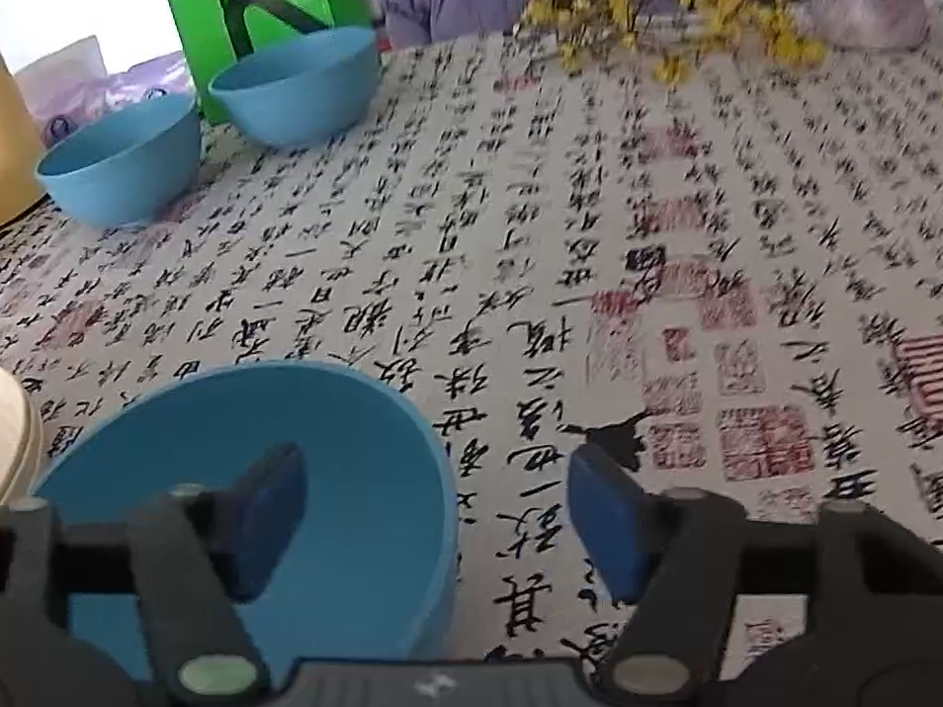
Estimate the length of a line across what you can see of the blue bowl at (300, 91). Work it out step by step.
Real size ≈ 12.7 cm
Opposite edges: (229, 114), (379, 67)
Size in the image = √((379 - 229)² + (114 - 67)²) = 157 px
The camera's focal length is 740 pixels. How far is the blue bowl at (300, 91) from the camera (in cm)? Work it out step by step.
Distance = focal length · real size / size in the image = 740 · 12.7 / 157 = 59.9 cm
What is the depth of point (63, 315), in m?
0.467
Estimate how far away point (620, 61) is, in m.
0.614
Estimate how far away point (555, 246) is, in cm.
39.5
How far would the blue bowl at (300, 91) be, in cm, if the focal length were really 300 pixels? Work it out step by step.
Distance = focal length · real size / size in the image = 300 · 12.7 / 157 = 24.3 cm
